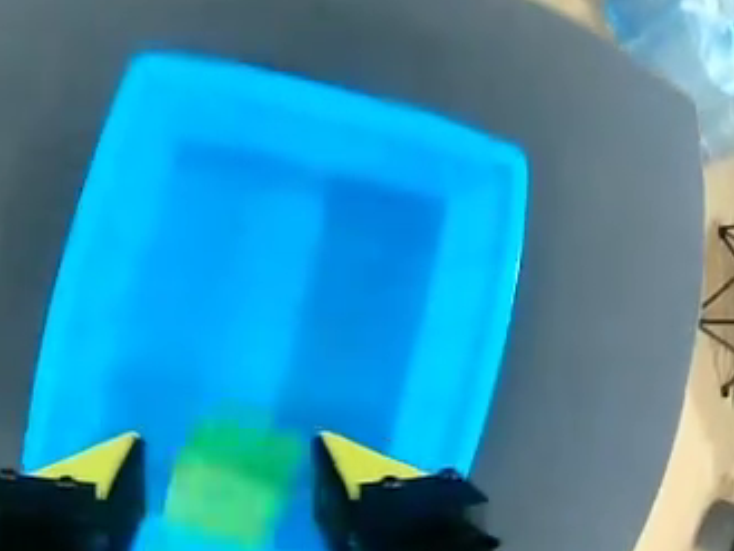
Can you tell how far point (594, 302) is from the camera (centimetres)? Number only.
28.0
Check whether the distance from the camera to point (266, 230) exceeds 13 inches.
No.
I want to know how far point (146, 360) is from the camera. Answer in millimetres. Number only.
211
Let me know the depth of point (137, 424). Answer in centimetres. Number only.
20.8
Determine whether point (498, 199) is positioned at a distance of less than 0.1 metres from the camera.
No.
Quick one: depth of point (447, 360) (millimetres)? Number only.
209
